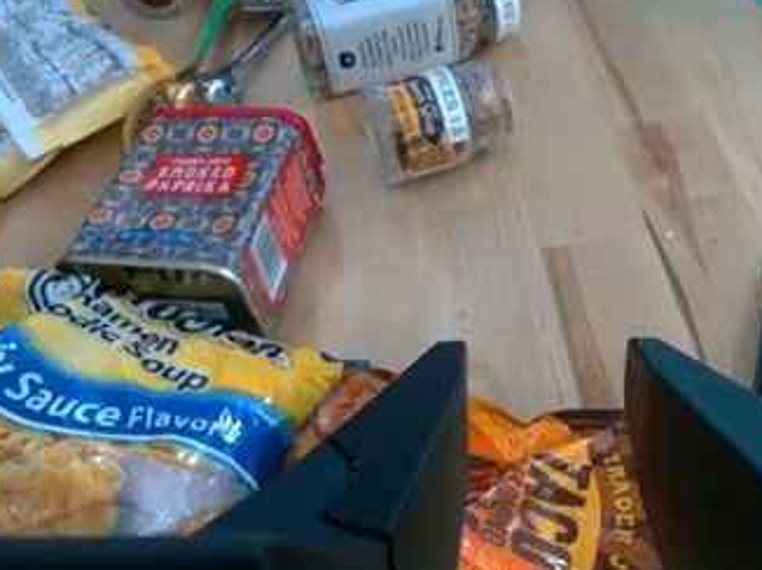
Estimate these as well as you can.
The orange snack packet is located 119mm from the end effector's fingertips.
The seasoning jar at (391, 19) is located 274mm from the end effector's fingertips.
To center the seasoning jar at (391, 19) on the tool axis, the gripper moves 56mm to the left and 34mm up.
